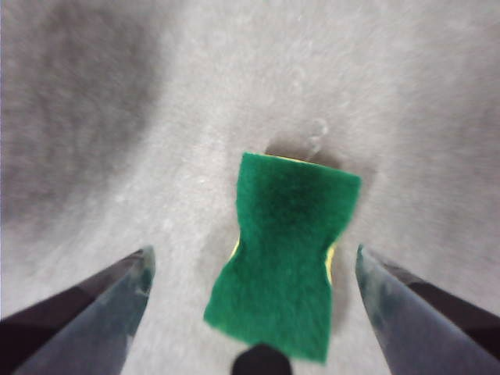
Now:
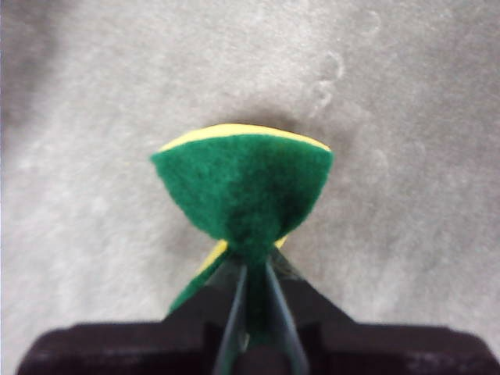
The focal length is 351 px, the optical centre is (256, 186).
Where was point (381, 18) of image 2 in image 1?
[351, 94]
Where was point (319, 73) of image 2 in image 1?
[312, 131]
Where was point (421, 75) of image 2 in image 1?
[381, 129]
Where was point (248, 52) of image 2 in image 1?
[265, 120]
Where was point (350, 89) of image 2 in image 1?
[333, 140]
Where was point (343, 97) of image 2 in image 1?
[329, 145]
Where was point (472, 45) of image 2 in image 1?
[415, 107]
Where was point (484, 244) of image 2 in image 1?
[439, 243]
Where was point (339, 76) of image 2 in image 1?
[325, 132]
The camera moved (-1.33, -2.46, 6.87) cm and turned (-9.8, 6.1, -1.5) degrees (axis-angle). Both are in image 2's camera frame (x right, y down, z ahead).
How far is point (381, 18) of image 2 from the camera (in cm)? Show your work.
Same point in image 1: (351, 94)
Lens distortion: small
Without the rotation = (351, 94) rotated by (9.8, -6.1, 1.5) degrees = (320, 31)
Shift in x = 320 - 381 = -61 px
Pixels from centre = 320 - 256 = 64 px
Depth = (focal length * move right - pixels from centre * move ahead) / shift = (351 * (-1.33) - 64 * 6.87) / (-61) = (-466.83 - 439.68) / (-61) = -906.51 / (-61) = 14.9 cm
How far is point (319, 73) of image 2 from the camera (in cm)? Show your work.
Same point in image 1: (312, 131)
Lens distortion: small
Without the rotation = (312, 131) rotated by (9.8, -6.1, 1.5) degrees = (278, 69)
Shift in x = 278 - 319 = -41 px
Pixels from centre = 278 - 256 = 22 px
Depth = (focal length * move right - pixels from centre * move ahead) / shift = (351 * (-1.33) - 22 * 6.87) / (-41) = (-466.83 - 151.14) / (-41) = -617.97 / (-41) = 15.1 cm
